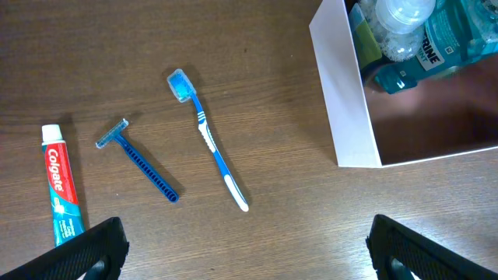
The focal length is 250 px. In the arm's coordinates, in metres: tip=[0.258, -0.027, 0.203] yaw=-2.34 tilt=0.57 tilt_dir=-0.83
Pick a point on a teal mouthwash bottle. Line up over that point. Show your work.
Teal mouthwash bottle: at (461, 36)
Spot straight below the gripper: (241, 188)
Gap right in the image: about 0.180 m
Gap up in the image: about 0.135 m
Image right, in the arm's axes = (cos(yaw), sin(yaw)) = (cos(-2.34), sin(-2.34)) = (-0.696, -0.718)
Image up, in the arm's axes = (-sin(yaw), cos(yaw)) = (0.718, -0.696)
Move = gap right * image right + gap up * image up = 0.180 * (-0.696, -0.718) + 0.135 * (0.718, -0.696) = (-0.028, -0.223) m
Goal = tip + move = (0.258, -0.027) + (-0.028, -0.223) = (0.230, -0.250) m
Length of the move = sqrt((-0.028)^2 + (-0.223)^2) = 0.225 m
Lined up before moving (within 0.02 m)? 0.225 >= 0.02, so no
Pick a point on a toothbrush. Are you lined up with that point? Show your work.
Toothbrush: at (179, 82)
Spot straight below the gripper: (241, 188)
Gap right in the image: about -0.076 m
Gap up in the image: about 0.126 m
Image right, in the arm's axes = (cos(yaw), sin(yaw)) = (cos(-2.34), sin(-2.34)) = (-0.696, -0.718)
Image up, in the arm's axes = (-sin(yaw), cos(yaw)) = (0.718, -0.696)
Move = gap right * image right + gap up * image up = -0.076 * (-0.696, -0.718) + 0.126 * (0.718, -0.696) = (0.143, -0.033) m
Goal = tip + move = (0.258, -0.027) + (0.143, -0.033) = (0.401, -0.060) m
Length of the move = sqrt(0.143^2 + (-0.033)^2) = 0.147 m
Lined up (within 0.02 m)? 0.147 >= 0.02, so no
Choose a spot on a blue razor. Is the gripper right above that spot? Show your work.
Blue razor: at (113, 135)
Spot straight below the gripper: (241, 188)
Gap right in the image: about -0.152 m
Gap up in the image: about 0.060 m
Image right, in the arm's axes = (cos(yaw), sin(yaw)) = (cos(-2.34), sin(-2.34)) = (-0.696, -0.718)
Image up, in the arm's axes = (-sin(yaw), cos(yaw)) = (0.718, -0.696)
Move = gap right * image right + gap up * image up = -0.152 * (-0.696, -0.718) + 0.060 * (0.718, -0.696) = (0.149, 0.067) m
Goal = tip + move = (0.258, -0.027) + (0.149, 0.067) = (0.407, 0.040) m
Length of the move = sqrt(0.149^2 + 0.067^2) = 0.163 m
Lined up (within 0.02 m)? 0.163 >= 0.02, so no
